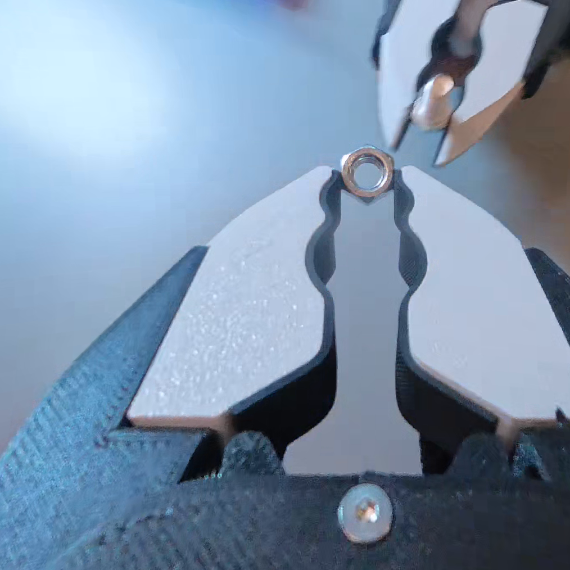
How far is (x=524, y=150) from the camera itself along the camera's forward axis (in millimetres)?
312

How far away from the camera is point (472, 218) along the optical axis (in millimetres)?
97

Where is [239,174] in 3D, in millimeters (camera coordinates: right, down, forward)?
(-32, -84, 333)

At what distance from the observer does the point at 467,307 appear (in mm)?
78

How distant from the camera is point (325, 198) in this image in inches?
4.35

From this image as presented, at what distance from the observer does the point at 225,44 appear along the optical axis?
344 millimetres

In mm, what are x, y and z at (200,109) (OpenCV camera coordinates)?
(-62, -135, 341)

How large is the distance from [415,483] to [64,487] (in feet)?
0.140

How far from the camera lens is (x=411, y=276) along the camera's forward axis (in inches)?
4.03

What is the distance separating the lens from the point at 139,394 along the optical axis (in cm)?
7.5

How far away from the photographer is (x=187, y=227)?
33.3cm

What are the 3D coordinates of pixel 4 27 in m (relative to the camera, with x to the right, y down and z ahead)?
(-0.212, -0.202, 0.362)

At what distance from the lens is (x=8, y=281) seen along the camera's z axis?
0.341m
